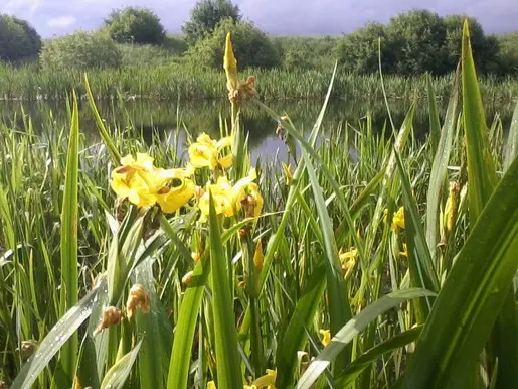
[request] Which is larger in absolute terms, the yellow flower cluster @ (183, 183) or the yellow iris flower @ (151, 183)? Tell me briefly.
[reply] That would be the yellow flower cluster.
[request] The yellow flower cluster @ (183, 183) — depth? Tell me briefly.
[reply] It's about 105.5 centimetres away.
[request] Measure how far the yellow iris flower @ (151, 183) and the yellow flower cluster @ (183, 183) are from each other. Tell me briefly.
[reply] I'd say 4.9 centimetres.
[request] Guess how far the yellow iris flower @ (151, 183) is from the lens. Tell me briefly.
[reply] Roughly 101.9 centimetres.
